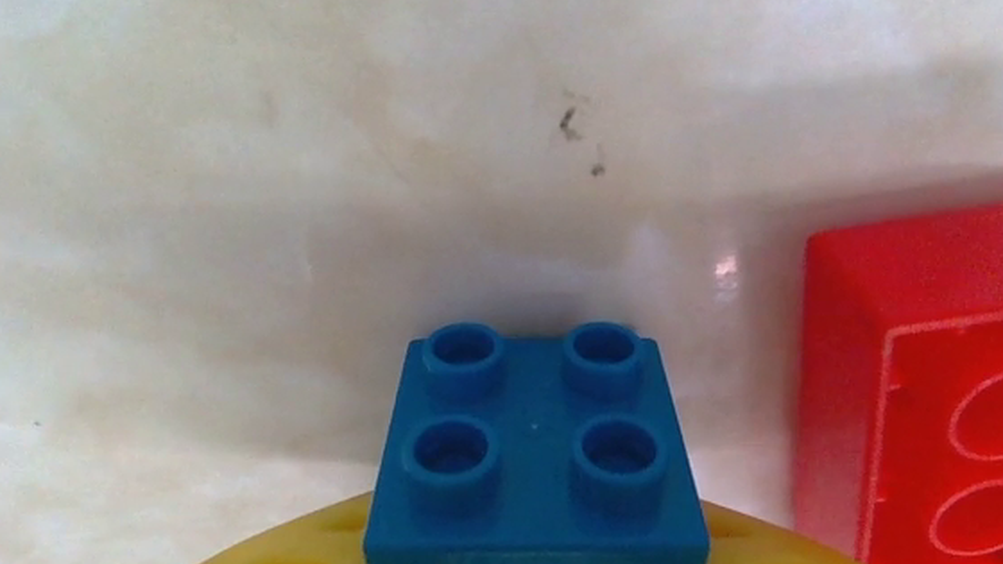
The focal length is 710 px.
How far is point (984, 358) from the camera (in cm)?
7.2
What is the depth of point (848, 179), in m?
0.083
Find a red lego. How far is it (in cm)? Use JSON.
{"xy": [955, 407], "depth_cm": 7.2}
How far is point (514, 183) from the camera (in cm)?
8.2
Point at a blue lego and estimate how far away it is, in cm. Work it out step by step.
Pixel: (536, 541)
Opposite edges: (371, 512), (701, 512)
Span in pixels = 701 − 371 = 330 px
Real span ≈ 3.3 cm
Distance from the camera = focal length × real span ÷ span in pixels = 710 × 3.3 ÷ 330 = 7.1 cm
